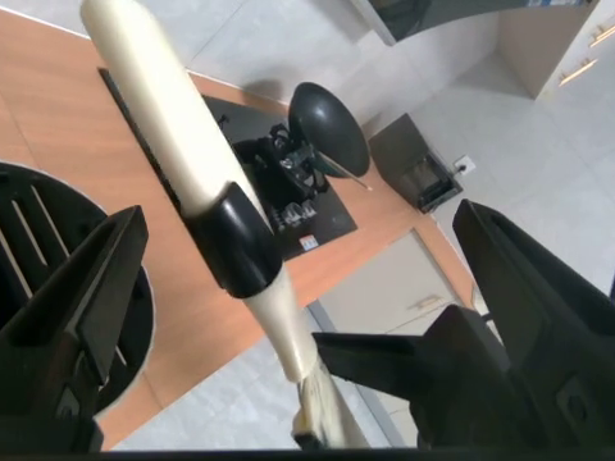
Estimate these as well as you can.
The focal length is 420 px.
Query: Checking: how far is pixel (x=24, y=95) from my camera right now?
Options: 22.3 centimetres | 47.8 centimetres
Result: 47.8 centimetres
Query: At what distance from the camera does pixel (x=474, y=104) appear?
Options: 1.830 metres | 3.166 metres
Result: 1.830 metres
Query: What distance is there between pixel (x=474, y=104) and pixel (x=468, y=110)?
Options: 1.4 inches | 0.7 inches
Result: 1.4 inches
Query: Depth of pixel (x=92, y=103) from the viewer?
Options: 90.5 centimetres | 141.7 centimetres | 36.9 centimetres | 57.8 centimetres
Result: 57.8 centimetres
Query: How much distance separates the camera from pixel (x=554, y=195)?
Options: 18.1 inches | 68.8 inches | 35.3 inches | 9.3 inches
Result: 68.8 inches
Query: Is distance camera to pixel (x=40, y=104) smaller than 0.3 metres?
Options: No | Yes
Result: No
